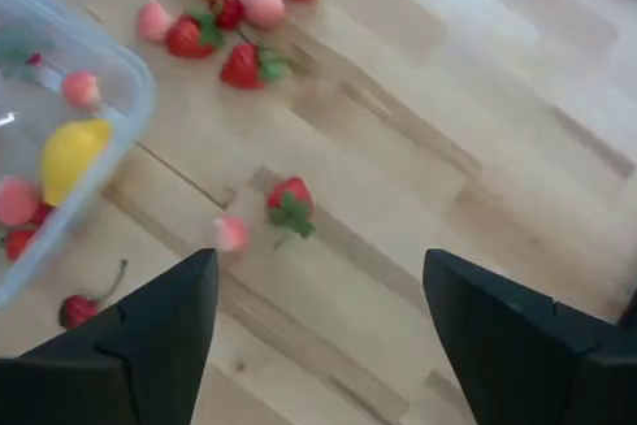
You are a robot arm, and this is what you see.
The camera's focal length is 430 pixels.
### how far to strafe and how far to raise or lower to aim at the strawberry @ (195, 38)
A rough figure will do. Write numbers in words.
Left seventy-seven millimetres / up fifty-six millimetres

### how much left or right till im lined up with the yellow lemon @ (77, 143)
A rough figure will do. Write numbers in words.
Left one hundred forty-four millimetres

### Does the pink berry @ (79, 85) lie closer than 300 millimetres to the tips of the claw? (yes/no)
Yes

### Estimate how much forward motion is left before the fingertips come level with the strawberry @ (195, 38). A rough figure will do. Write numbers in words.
Two hundred eleven millimetres

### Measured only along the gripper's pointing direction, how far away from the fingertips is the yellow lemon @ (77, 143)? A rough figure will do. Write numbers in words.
One hundred fifty-nine millimetres

